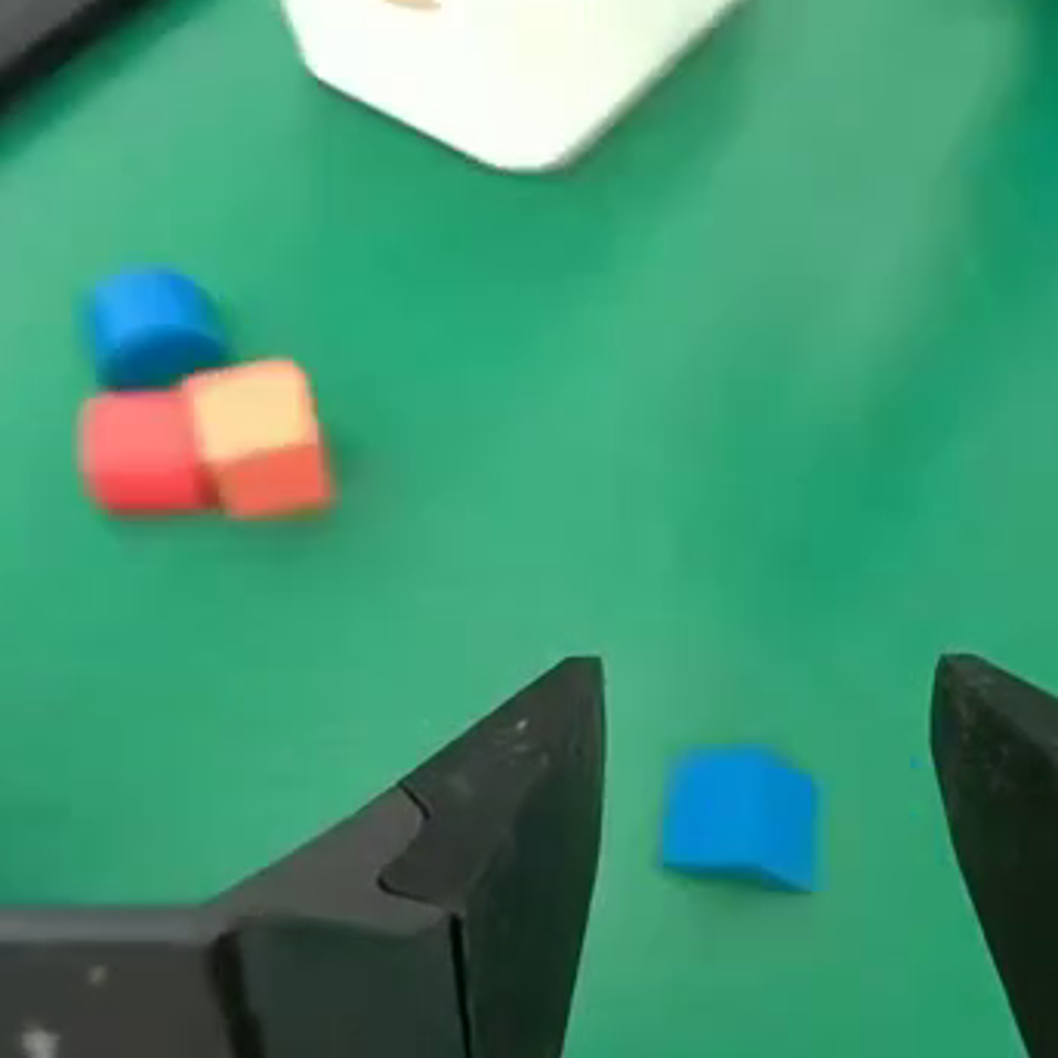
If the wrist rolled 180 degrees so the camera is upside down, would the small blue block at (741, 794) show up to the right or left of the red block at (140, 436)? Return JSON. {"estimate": "left"}
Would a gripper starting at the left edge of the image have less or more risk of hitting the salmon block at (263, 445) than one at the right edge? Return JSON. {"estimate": "more"}
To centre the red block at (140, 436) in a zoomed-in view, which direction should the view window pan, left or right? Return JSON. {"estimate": "left"}
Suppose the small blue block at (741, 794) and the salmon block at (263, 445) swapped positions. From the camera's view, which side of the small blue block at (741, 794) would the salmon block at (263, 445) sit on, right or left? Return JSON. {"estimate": "right"}
